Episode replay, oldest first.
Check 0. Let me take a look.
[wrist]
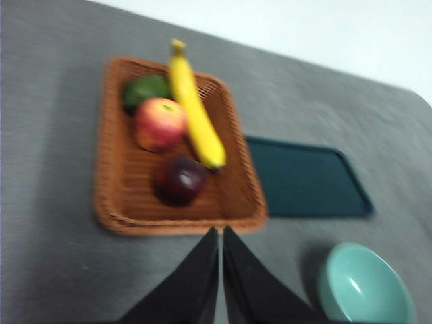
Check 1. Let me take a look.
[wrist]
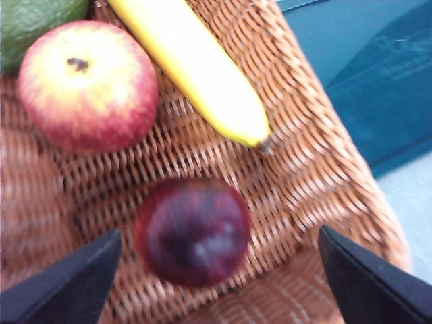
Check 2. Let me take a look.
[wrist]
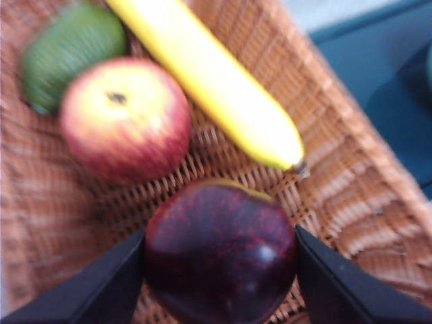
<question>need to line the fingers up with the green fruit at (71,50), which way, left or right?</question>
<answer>Left</answer>
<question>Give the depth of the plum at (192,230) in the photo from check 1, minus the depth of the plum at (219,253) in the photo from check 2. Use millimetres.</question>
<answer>49 mm</answer>
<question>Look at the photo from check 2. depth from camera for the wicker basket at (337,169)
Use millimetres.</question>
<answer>181 mm</answer>
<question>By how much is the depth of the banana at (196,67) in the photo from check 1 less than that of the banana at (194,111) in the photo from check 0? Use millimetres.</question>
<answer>266 mm</answer>
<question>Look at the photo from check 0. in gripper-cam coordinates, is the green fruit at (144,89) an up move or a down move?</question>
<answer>Up</answer>
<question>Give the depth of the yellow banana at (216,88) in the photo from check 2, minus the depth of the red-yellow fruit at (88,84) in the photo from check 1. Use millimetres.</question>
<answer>46 mm</answer>
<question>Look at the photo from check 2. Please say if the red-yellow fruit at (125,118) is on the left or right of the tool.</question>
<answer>Left</answer>
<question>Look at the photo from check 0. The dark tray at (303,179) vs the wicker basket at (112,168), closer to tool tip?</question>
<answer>The wicker basket</answer>
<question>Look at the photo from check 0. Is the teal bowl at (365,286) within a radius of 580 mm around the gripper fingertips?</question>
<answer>Yep</answer>
